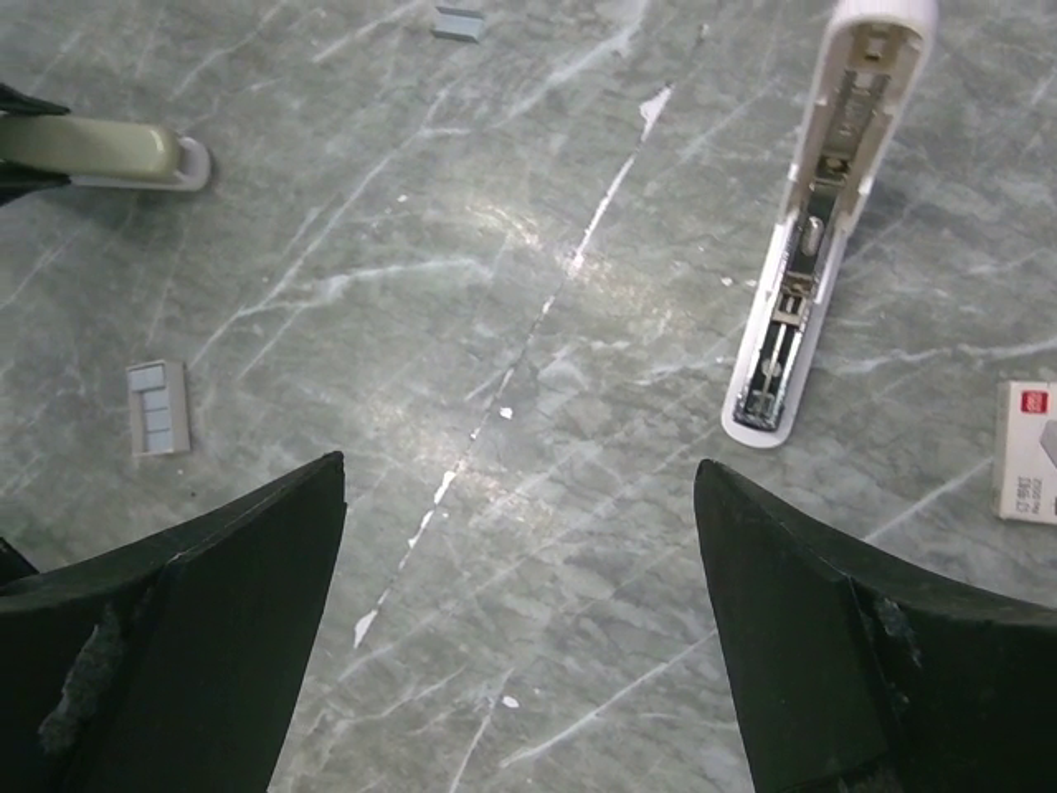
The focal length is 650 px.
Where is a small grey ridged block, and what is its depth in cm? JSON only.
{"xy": [156, 384], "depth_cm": 37.5}
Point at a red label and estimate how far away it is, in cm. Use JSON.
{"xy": [1033, 400], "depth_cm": 24.5}
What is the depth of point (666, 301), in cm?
30.3
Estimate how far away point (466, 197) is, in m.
0.334
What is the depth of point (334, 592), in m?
0.350
